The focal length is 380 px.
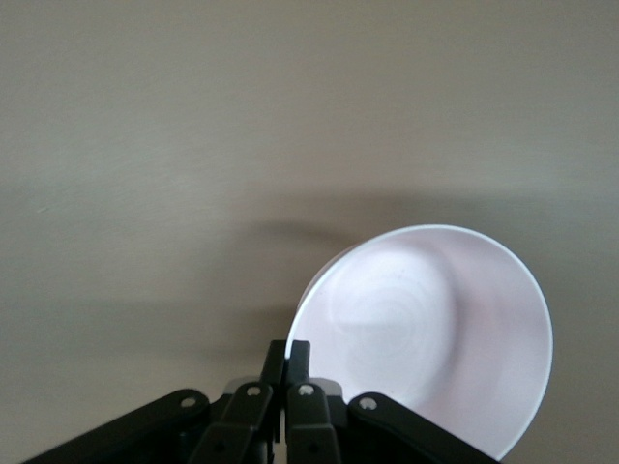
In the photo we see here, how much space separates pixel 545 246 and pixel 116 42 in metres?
0.288

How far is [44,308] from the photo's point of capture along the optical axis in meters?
0.225

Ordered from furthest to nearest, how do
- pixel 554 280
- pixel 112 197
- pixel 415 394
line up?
pixel 554 280
pixel 112 197
pixel 415 394

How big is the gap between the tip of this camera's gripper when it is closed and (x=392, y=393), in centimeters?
6.4

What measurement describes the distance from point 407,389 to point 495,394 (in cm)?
4.3

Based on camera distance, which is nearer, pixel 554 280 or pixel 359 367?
pixel 359 367

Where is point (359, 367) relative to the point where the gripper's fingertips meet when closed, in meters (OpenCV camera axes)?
(0.035, 0.007, 0.031)

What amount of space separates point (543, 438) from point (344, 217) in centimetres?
20.5

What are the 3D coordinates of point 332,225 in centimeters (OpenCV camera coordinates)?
(1.2, -0.6, 23.0)

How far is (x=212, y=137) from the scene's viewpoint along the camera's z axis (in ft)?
0.725

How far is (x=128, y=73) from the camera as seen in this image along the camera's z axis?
0.703ft

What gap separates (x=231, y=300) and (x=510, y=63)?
0.224 metres

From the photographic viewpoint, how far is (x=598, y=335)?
9.80 inches

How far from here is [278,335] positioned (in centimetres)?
23.5

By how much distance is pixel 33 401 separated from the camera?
0.758 ft

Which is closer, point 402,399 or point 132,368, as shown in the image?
point 402,399

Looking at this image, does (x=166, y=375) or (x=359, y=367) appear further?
(x=166, y=375)

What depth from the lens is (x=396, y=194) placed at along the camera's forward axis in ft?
0.758

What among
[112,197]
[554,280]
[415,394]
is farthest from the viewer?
[554,280]

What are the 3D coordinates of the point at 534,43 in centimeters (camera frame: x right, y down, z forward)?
(13.5, -11.7, 22.6)

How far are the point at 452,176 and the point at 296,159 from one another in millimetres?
97

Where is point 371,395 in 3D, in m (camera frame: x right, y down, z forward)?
(0.018, 0.049, 0.115)

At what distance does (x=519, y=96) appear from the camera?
0.229 m

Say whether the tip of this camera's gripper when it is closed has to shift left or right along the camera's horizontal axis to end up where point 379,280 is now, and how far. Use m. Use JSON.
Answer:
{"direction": "right", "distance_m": 0.044}

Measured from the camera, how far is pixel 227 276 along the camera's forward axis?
230 mm

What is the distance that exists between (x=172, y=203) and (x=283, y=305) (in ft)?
0.301

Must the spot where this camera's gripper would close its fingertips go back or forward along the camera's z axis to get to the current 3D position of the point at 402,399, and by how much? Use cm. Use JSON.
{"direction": "forward", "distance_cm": 3.0}
